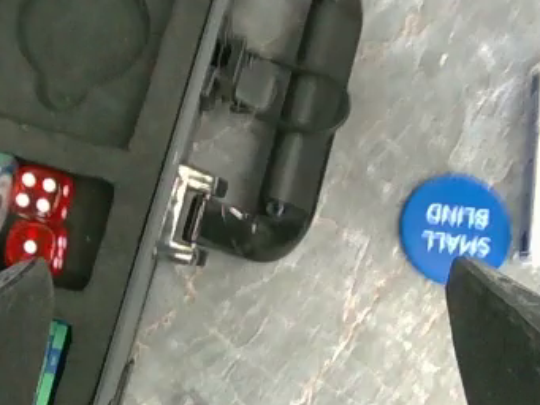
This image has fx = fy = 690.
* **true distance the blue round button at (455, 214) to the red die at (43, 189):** 17.1 cm
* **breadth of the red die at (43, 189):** 2.0 cm
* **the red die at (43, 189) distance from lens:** 24.4 cm
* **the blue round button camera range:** 29.7 cm
